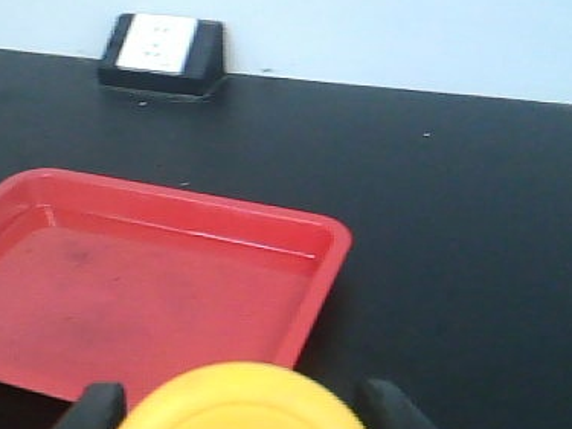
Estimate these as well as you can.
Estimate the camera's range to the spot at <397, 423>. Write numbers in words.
Ten centimetres
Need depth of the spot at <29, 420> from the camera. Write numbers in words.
Forty-nine centimetres
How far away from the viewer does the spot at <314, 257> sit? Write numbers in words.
Sixty-five centimetres
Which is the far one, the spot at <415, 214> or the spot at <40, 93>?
The spot at <40, 93>
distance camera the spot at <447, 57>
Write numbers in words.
Ninety-five centimetres
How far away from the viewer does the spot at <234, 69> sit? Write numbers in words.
One hundred three centimetres
